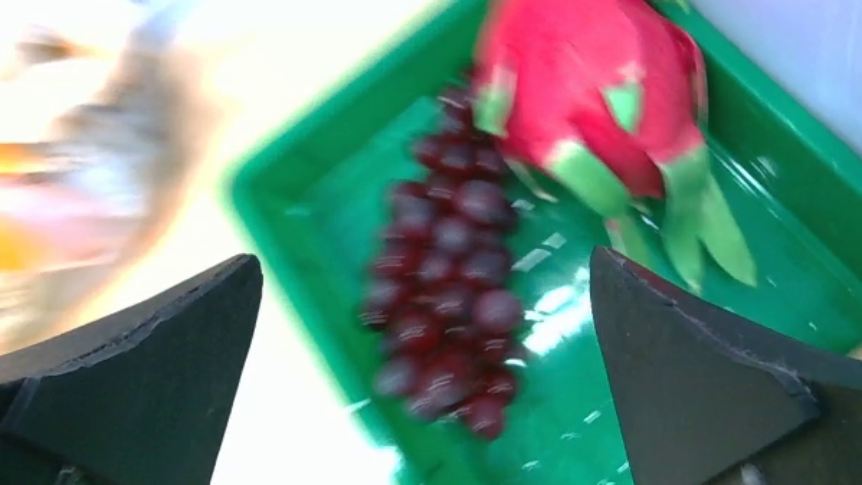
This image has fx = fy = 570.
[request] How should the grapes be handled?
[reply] Grip them gently so they don't get crushed.
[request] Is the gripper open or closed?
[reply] The gripper is open.
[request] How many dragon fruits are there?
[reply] There is one dragon fruit.
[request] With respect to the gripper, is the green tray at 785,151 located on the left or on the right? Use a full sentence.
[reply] To grasp the green tray at 785,151, the jaws have to slide right.
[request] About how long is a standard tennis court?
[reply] About 23.8 metres
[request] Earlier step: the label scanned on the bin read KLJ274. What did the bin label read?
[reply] KLJ274
